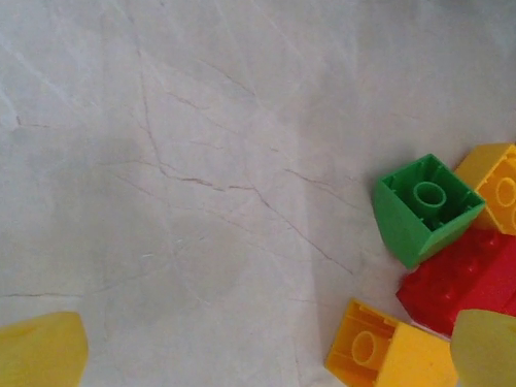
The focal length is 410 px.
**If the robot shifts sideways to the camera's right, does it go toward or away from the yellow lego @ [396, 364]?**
toward

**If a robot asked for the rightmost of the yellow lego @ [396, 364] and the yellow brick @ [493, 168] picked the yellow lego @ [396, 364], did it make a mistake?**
yes

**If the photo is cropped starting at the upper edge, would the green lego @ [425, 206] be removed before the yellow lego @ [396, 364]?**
yes

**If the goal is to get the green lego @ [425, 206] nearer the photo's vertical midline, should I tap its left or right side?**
right

